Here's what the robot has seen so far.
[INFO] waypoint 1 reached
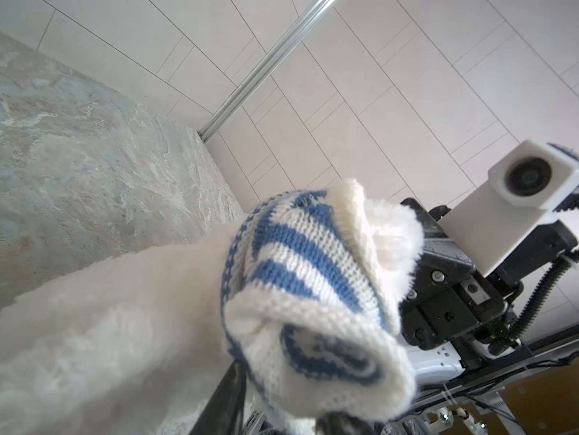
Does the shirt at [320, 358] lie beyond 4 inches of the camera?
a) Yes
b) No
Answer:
b)
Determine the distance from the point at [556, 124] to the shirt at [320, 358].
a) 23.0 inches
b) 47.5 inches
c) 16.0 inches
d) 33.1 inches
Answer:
d)
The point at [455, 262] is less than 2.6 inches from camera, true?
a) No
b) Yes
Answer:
a)
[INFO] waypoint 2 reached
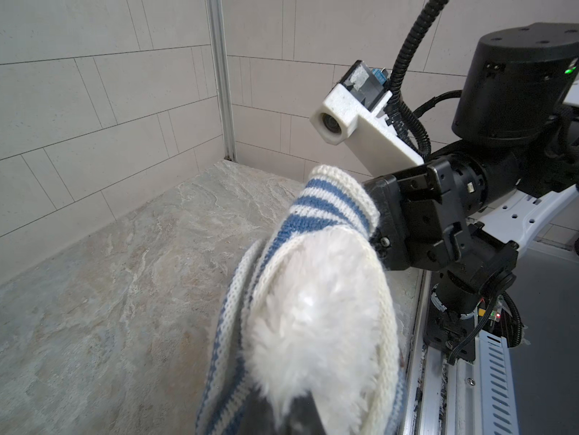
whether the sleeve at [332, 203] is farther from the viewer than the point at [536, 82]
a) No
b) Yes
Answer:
a)
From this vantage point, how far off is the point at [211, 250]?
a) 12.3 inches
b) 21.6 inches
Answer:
b)
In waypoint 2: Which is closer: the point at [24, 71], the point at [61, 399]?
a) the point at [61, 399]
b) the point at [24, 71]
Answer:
a)
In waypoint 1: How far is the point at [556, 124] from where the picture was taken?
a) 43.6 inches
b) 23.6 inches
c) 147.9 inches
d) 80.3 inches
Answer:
b)
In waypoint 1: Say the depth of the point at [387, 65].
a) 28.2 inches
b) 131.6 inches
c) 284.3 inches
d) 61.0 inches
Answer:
a)
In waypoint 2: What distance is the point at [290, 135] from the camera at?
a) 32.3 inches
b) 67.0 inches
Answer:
a)
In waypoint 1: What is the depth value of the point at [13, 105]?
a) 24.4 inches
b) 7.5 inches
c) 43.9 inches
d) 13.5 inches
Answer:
d)
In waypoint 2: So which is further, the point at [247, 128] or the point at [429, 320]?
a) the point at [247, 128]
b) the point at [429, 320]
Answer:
a)
